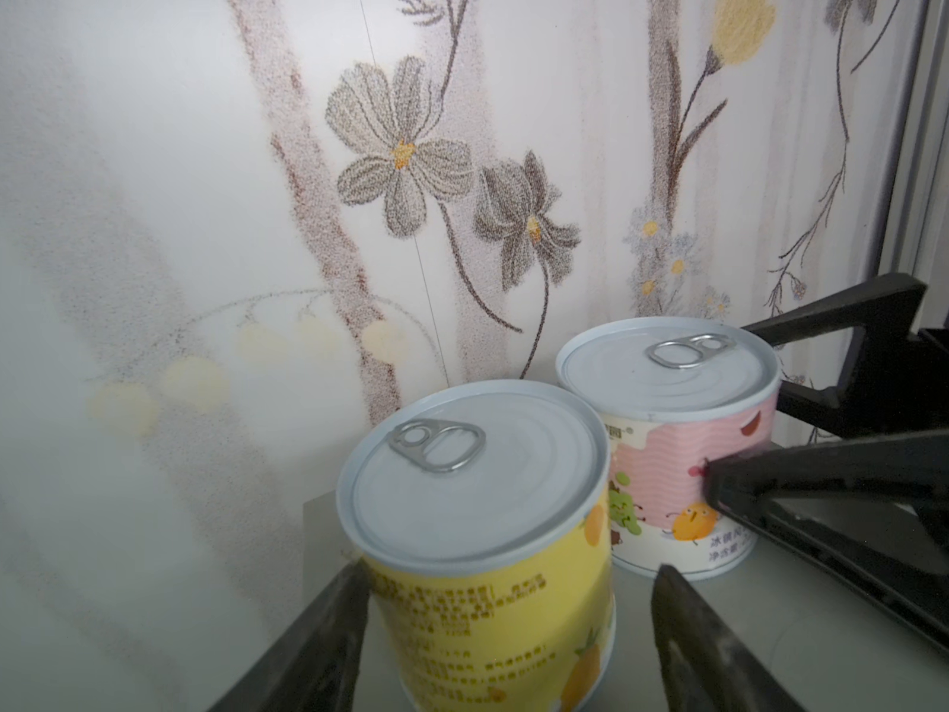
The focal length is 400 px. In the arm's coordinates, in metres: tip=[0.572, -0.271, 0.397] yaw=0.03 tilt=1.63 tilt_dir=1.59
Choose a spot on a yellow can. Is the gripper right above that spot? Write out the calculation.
Yellow can: pixel (481, 530)
Where the gripper would land: (505, 581)
Offset right in the image ≈ -0.003 m
Offset up in the image ≈ 0.000 m
Image right, in the arm's axes = (cos(yaw), sin(yaw)) = (cos(0.03), sin(0.03)) = (1.000, 0.030)
Image up, in the arm's axes = (-sin(yaw), cos(yaw)) = (-0.030, 1.000)
Move = offset right · image right + offset up · image up = -0.003 · (1.000, 0.030) + 0.000 · (-0.030, 1.000) = (-0.003, 0.000) m
Goal = tip + move = (0.572, -0.271) + (-0.003, 0.000) = (0.569, -0.271) m
Length of the move = √((-0.003)² + 0.000²) = 0.003 m
Lined up (within 0.02 m)? 0.003 < 0.02, so yes
